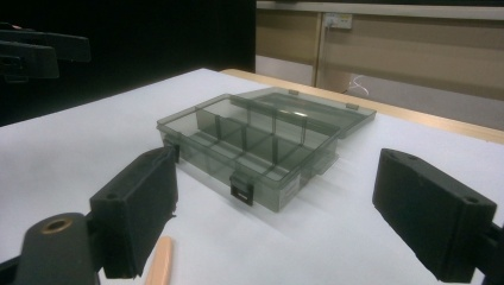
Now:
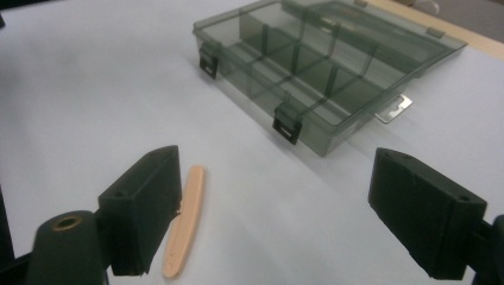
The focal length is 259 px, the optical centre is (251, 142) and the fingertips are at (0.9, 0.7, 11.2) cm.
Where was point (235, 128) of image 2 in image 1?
[199, 201]
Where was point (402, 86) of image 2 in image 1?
[331, 145]
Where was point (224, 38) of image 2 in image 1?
[184, 130]
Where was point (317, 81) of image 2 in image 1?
[265, 152]
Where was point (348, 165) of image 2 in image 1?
[301, 216]
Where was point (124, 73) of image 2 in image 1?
[94, 169]
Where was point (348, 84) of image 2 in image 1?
[292, 152]
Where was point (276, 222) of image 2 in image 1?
[241, 276]
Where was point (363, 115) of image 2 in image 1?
[302, 171]
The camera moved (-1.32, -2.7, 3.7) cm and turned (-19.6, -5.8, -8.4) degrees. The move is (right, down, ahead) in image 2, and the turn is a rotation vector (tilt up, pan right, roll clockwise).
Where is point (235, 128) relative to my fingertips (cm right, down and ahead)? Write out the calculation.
Same point in image 1: (199, 201)
Lens distortion: small
Corrected for the turn = (199, 201) rotated by (19.6, 5.8, 8.4) degrees = (225, 105)
Disparity in y = 105 − 128 = -23 px
Pixels from centre = 105 − 142 = -37 px
Depth = (focal length × move down − pixels from centre × move ahead) ÷ disparity = (259 × (-2.7) − (-37) × 3.7) ÷ (-23) = (-699.3 − (-136.9)) ÷ (-23) = -562.4 ÷ (-23) = 24.5 cm
Right of the camera = (x − centre x) × depth ÷ focal length = (235 − 251) × 24.5 ÷ 259 = -1.5 cm
Down from the camera = (y − centre y) × depth ÷ focal length = (128 − 142) × 24.5 ÷ 259 = -1.3 cm
Offset = (right, down, depth) − fingertips = (-1.5, -1.3, 24.5) − (0.9, 0.7, 11.2) = (-2.4, -2.0, 13.3) cm
Between the fingers? no
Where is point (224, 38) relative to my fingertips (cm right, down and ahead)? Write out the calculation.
Same point in image 1: (184, 130)
Lens distortion: small
Corrected for the turn = (184, 130) rotated by (19.6, 5.8, 8.4) degrees = (216, 29)
Disparity in y = 29 − 38 = -9 px, too small to triangulate
Estimated depth ≈ 31.3 cm
Right of the camera = (x − centre x) × depth ÷ focal length = (224 − 251) × 31.3 ÷ 259 = -3.3 cm
Down from the camera = (y − centre y) × depth ÷ focal length = (38 − 142) × 31.3 ÷ 259 = -12.6 cm
Offset = (right, down, depth) − fingertips = (-3.3, -12.6, 31.3) − (0.9, 0.7, 11.2) = (-4.2, -13.3, 20.1) cm
Between the fingers? no
